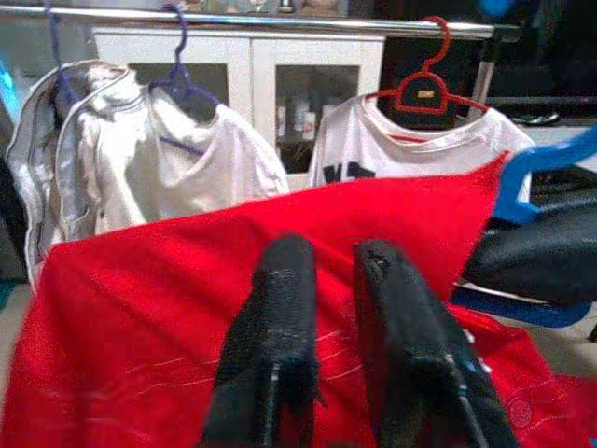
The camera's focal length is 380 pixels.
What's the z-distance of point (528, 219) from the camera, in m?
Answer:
0.119
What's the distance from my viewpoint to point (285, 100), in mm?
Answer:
1043
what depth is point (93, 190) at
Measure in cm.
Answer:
41.4
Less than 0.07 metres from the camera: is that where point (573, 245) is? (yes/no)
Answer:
no
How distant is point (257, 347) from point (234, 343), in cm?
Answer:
0.7
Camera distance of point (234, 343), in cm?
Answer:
6.4
